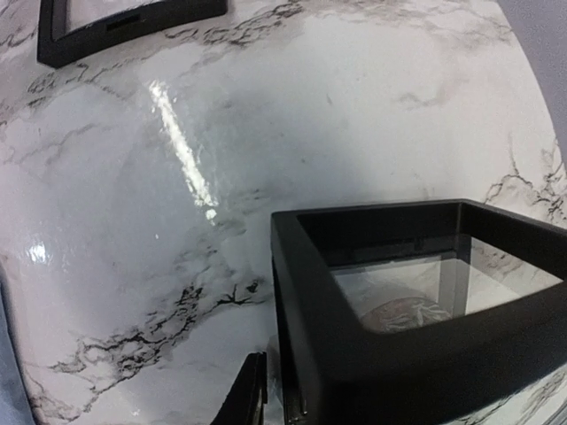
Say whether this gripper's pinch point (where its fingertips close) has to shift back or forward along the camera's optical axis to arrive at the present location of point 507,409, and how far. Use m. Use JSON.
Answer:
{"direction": "forward", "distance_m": 0.022}

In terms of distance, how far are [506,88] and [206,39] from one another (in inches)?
4.86

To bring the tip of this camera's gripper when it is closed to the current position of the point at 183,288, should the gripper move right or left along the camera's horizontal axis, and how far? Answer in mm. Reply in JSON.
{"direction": "left", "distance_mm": 31}

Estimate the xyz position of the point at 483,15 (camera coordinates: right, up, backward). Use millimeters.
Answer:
(93, 88, -96)

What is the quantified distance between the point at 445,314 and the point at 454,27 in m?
0.117

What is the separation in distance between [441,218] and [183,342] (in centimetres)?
9.8

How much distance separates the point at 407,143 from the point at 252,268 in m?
0.067

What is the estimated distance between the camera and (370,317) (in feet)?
0.332

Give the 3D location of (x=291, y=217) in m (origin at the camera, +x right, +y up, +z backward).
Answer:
(0.004, -0.002, -0.086)

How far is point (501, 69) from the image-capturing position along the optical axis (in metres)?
0.098

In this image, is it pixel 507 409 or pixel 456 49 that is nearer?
pixel 456 49

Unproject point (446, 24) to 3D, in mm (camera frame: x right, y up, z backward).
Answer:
(69, 75, -95)

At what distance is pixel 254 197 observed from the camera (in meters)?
0.094

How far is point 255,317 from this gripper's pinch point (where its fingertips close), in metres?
0.018

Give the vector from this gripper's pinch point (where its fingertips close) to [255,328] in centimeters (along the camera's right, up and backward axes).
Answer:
(-0.8, 1.2, -0.4)

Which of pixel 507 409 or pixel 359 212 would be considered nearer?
pixel 359 212

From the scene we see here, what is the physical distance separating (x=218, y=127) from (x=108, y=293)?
0.223 ft

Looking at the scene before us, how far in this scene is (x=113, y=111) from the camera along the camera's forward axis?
3.47 inches

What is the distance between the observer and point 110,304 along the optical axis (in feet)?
0.306

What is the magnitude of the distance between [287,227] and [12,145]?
108mm

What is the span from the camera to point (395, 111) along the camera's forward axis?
0.096 metres

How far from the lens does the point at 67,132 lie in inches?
3.43

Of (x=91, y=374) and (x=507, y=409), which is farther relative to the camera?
(x=507, y=409)

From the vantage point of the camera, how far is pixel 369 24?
9.2cm

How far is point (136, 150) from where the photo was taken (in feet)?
0.295
